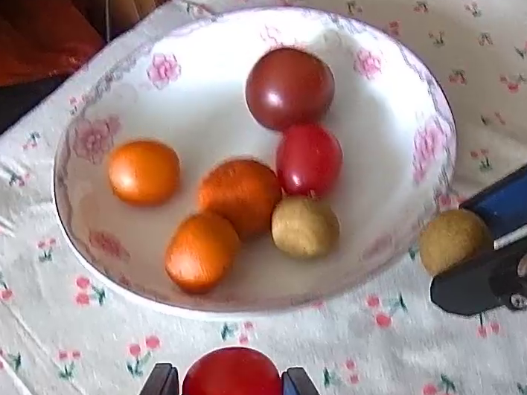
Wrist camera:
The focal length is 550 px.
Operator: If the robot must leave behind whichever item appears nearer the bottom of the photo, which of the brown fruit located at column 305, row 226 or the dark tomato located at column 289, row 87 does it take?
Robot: the dark tomato
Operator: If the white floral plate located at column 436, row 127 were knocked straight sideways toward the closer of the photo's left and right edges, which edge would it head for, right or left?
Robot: right
